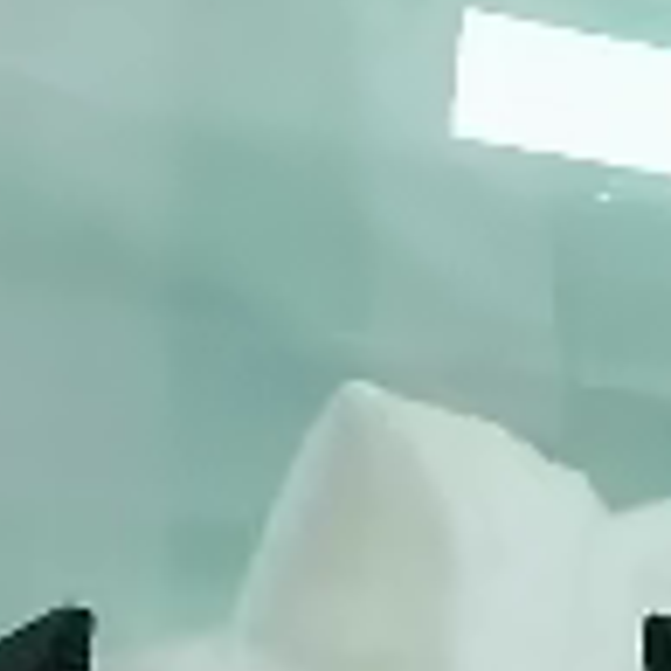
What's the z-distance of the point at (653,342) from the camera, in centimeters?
33.3 centimeters or so.
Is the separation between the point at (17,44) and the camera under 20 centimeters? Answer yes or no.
no
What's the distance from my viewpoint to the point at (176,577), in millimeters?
Roughly 284 millimeters from the viewpoint.
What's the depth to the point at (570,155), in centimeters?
The depth is 34.3 centimeters.
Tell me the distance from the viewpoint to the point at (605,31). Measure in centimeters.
I'd estimate 35.8 centimeters.
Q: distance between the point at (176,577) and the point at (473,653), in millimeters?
Roughly 56 millimeters.
